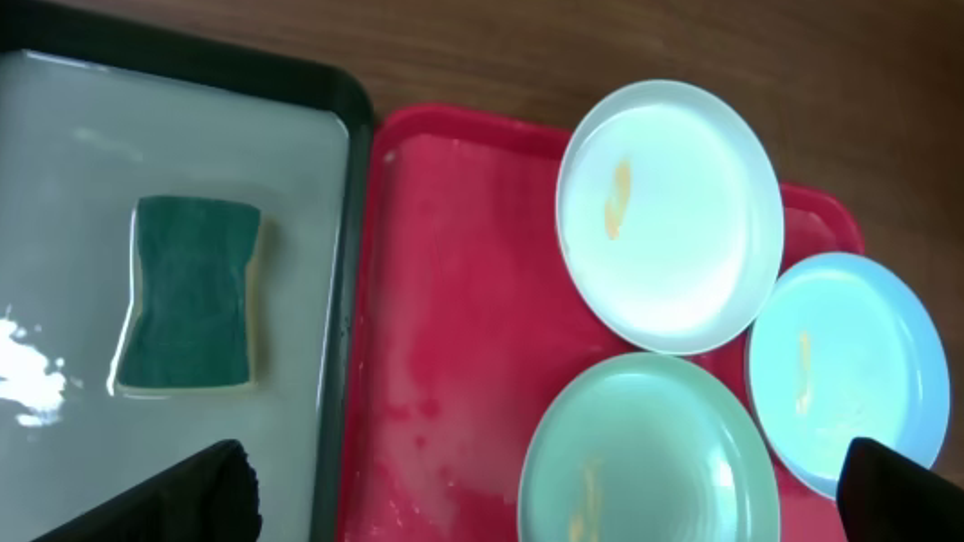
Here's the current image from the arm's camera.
Should a rope on the green sponge be pulled leftwards to centre it in the frame?

no

Laying a cloth over one half of the frame, left or right, which half leaves the green sponge covered?

left

In an upside-down mirrored copy of this picture, flipped only top to bottom, which half holds the white plate at column 668, row 206: right or left?

right

